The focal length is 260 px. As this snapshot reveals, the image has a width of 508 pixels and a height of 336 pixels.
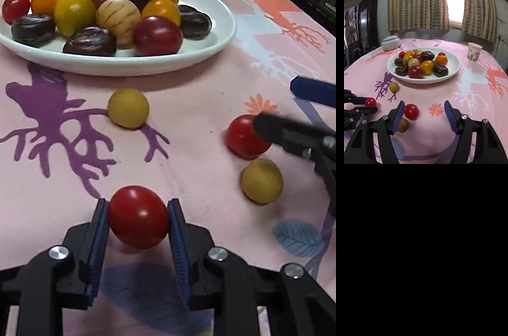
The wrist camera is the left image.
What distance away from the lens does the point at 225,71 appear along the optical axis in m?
0.223

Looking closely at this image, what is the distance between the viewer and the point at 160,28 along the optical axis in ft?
0.553

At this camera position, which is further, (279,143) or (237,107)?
(237,107)

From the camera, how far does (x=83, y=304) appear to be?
6.8 centimetres

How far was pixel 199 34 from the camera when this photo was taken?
0.224 meters

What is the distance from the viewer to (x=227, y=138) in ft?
0.565

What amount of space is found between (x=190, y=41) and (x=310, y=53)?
18.9 centimetres

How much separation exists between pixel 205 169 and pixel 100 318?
10.7 centimetres

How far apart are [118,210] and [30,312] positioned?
0.201ft

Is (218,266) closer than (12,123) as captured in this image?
Yes

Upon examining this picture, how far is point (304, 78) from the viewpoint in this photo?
0.548 ft

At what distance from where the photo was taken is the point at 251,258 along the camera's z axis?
13.8cm

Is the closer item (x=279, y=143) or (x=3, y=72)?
(x=279, y=143)

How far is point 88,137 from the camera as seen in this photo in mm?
155

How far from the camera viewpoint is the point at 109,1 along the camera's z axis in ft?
0.563

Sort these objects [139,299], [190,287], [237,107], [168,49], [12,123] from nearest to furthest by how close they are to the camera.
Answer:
[190,287] < [139,299] < [12,123] < [168,49] < [237,107]

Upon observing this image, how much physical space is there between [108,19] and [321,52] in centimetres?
30.9

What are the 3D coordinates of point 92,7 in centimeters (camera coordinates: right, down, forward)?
(-6.2, -13.8, 18.1)

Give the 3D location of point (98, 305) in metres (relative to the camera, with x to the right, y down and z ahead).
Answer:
(-0.031, 0.068, 0.108)

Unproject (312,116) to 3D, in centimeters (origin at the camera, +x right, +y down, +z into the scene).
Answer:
(14.5, -4.6, 22.1)

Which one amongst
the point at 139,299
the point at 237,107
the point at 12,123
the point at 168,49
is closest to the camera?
the point at 139,299

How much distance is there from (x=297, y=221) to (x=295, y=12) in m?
0.395

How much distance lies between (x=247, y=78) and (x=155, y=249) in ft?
0.586
